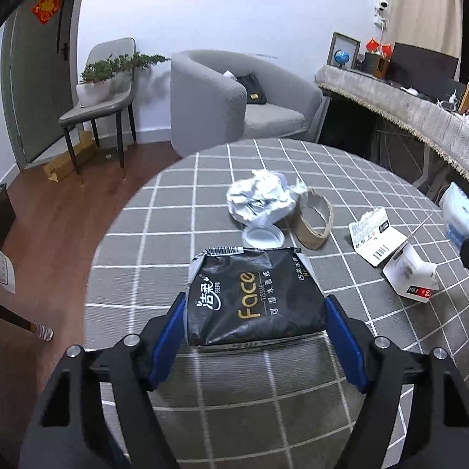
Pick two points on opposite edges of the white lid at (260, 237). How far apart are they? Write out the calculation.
True size ≈ 3.3 cm
Edges: (242, 238), (284, 236)
Apparent size = √((284 - 242)² + (238 - 236)²) = 42 px
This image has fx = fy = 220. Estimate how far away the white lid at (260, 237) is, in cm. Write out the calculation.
Depth = focal length × true size / apparent size = 220 × 3.3 / 42 = 17.3 cm
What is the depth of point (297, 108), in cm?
107.0
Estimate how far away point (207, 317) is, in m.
0.099
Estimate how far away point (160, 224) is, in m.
0.176
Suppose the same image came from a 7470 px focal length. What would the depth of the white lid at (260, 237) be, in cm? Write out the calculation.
Depth = focal length × true size / apparent size = 7470 × 3.3 / 42 = 586.9 cm
